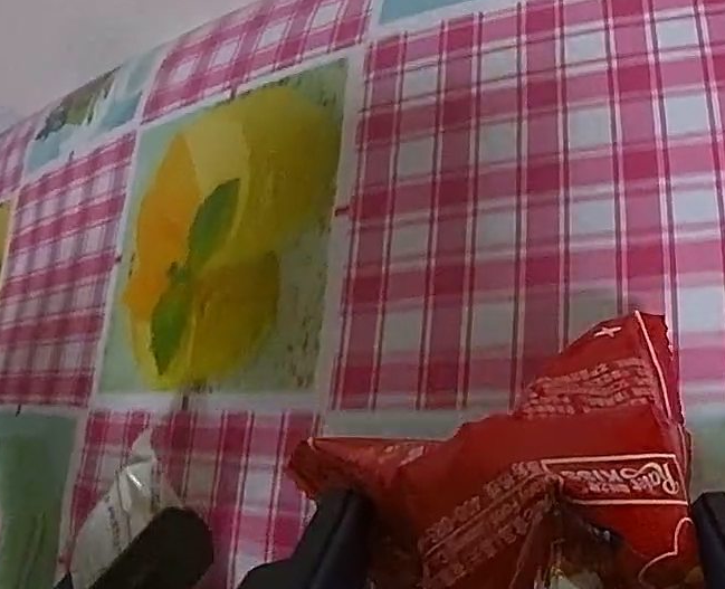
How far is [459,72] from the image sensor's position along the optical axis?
202 millimetres

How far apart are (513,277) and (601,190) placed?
3.2 centimetres

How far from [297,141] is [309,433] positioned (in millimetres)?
100

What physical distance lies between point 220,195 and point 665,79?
15.8 cm

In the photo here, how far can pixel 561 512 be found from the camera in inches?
3.57

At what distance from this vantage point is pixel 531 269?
170mm

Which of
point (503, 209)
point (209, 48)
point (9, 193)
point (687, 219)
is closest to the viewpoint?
point (687, 219)

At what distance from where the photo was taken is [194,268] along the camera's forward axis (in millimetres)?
247

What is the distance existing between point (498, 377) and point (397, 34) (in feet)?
0.407

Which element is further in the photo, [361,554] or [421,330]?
[421,330]

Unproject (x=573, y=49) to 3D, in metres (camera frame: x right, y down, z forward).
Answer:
(0.058, -0.071, 0.182)

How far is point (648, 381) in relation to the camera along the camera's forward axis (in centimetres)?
10.4

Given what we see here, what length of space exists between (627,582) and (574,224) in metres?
0.098

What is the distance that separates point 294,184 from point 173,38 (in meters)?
0.146

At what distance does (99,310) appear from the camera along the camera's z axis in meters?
0.277

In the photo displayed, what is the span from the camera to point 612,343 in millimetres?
111

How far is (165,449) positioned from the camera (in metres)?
0.226

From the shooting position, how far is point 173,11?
0.992 feet

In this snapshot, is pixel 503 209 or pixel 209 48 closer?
pixel 503 209

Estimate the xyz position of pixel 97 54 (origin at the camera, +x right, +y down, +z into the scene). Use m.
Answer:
(-0.151, -0.129, 0.343)

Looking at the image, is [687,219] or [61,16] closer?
[687,219]

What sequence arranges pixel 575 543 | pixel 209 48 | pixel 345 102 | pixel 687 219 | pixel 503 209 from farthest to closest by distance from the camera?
pixel 209 48 > pixel 345 102 > pixel 503 209 > pixel 687 219 > pixel 575 543

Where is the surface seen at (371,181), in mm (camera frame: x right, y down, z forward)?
(2, -34, 209)
